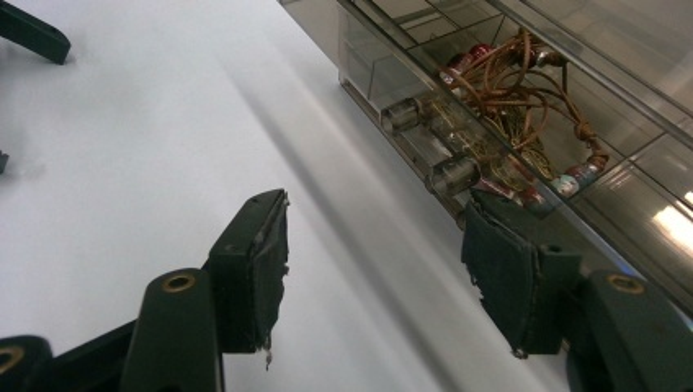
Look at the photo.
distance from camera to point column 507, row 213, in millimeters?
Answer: 85
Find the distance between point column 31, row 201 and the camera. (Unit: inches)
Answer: 7.5
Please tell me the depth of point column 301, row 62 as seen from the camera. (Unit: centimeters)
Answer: 25.5
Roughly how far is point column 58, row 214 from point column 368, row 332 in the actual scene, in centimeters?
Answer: 17.4
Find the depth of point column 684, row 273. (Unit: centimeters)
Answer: 18.2
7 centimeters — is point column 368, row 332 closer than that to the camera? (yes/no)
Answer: No
